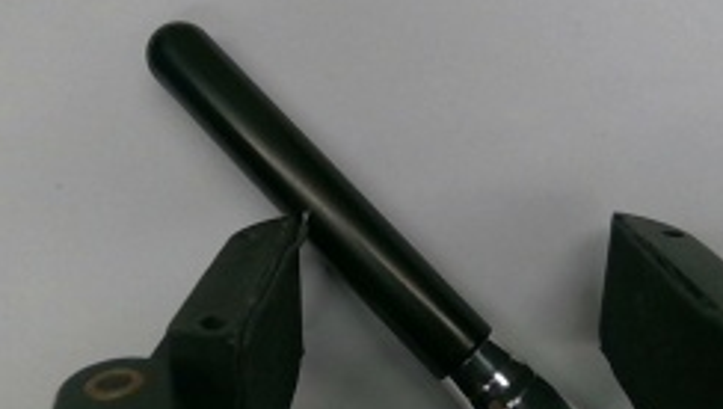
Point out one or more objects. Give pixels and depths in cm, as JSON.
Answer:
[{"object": "brush", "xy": [354, 235], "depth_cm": 10.2}]

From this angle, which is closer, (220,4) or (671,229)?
(671,229)

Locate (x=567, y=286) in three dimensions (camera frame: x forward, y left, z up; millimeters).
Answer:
(105, -34, -14)

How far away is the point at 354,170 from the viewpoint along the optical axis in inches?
4.38

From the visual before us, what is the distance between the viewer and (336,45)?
114mm

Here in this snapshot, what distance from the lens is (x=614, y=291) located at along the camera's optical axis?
0.279ft

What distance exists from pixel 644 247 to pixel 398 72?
0.171 feet

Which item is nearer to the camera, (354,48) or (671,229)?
(671,229)

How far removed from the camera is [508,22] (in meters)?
0.111

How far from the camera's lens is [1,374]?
0.115m

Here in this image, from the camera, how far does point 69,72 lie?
0.119 metres

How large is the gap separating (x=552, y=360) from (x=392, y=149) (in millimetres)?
44

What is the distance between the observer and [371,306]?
102 mm

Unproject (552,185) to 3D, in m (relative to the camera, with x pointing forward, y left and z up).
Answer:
(0.107, -0.032, 0.003)

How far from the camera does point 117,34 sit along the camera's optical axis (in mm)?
119

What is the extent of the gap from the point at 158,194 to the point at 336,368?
0.143ft

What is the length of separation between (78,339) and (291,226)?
0.046m
